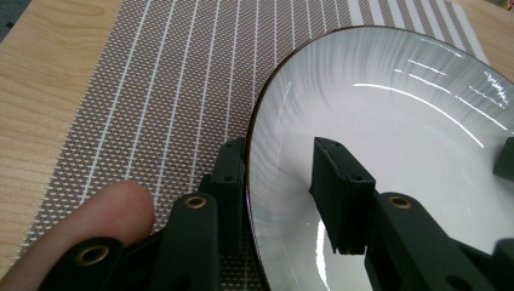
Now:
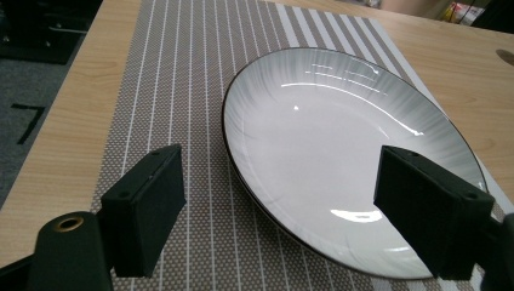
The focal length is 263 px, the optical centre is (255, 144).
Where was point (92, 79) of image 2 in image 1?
[62, 31]
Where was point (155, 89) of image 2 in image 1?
[156, 61]
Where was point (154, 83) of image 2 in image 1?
[156, 50]
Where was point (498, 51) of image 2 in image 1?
out of view
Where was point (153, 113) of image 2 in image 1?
[147, 101]
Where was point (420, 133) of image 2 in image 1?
out of view
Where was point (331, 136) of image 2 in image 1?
[401, 172]
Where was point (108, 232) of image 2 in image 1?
on the gripper
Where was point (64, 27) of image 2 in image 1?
out of view
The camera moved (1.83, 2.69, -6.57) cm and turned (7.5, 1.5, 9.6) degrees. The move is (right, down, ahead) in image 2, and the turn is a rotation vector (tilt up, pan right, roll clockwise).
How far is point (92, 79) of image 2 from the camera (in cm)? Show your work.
Same point in image 1: (62, 31)
Lens distortion: small
With the camera's turn undone = (62, 31) rotated by (-7.5, -1.5, -9.6) degrees = (46, 101)
Disparity in x = 46 - 92 = -46 px
Pixels from centre = 46 - 255 = -209 px
Depth = (focal length × move right - pixels from centre × move ahead) / disparity = (263 × 1.83 - (-209) × (-6.57)) / (-46) = (481.29 - 1373.13) / (-46) = -891.84 / (-46) = 19.4 cm
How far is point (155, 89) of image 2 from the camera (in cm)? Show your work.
Same point in image 1: (156, 61)
Lens distortion: small
With the camera's turn undone = (156, 61) rotated by (-7.5, -1.5, -9.6) degrees = (142, 114)
Disparity in y = 114 - 89 = 25 px
Pixels from centre = 114 - 144 = -30 px
Depth = (focal length × move down - pixels from centre × move ahead) / disparity = (263 × 2.69 - (-30) × (-6.57)) / 25 = (707.47 - 197.1) / 25 = 510.37 / 25 = 20.4 cm
